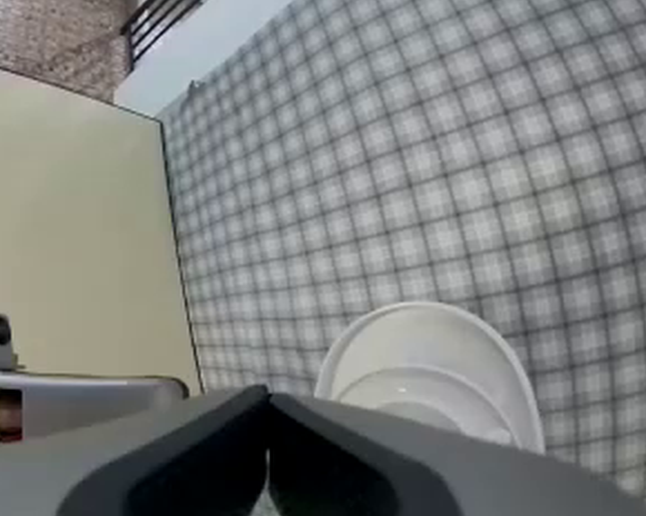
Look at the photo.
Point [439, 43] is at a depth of 67 centimeters.
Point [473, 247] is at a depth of 70 centimeters.
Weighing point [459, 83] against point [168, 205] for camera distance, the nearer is point [459, 83].
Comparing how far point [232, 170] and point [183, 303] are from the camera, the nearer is point [232, 170].
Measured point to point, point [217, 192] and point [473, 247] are 79 centimeters apart.
